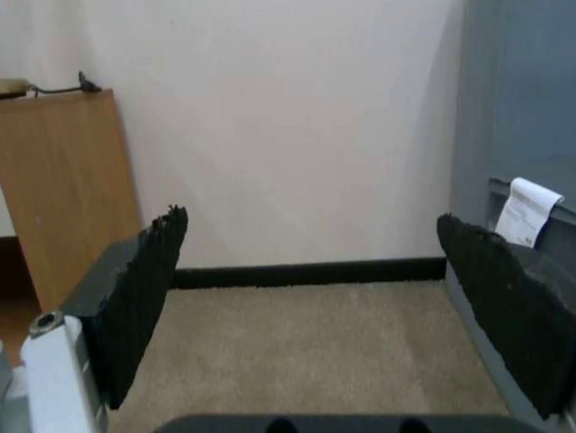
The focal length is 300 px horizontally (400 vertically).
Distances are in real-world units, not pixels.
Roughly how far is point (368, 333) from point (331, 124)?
1.251 ft

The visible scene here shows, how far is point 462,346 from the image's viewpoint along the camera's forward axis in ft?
2.055

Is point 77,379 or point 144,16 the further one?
point 144,16

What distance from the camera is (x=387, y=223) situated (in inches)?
31.22

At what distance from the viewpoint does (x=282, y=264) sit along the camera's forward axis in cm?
85.2

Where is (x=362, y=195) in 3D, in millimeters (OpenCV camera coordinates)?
(193, -40, 778)

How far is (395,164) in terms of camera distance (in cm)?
74.8

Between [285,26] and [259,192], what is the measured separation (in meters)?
0.309

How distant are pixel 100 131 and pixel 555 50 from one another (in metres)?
0.901

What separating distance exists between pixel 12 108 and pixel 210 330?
0.500 m

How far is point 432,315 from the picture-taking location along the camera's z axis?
712mm

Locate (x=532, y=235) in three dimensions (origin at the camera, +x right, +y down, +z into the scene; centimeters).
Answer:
(31.1, 1.8, 38.1)

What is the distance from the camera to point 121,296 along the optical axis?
7.8 centimetres

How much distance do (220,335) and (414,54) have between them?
0.666m

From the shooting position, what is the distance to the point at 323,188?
783 millimetres

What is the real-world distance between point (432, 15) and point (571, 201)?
0.437m

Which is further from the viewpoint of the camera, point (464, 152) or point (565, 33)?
point (464, 152)

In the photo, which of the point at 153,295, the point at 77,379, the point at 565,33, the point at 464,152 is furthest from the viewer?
the point at 464,152

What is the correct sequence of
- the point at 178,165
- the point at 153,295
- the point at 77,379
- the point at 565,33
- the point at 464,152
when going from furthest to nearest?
the point at 178,165 > the point at 464,152 > the point at 565,33 > the point at 153,295 > the point at 77,379

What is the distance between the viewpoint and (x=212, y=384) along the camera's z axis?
0.608 metres

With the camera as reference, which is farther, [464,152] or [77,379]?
[464,152]

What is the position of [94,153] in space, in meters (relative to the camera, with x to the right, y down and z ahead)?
(-0.438, -0.107, 0.671)

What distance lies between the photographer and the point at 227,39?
27.90 inches
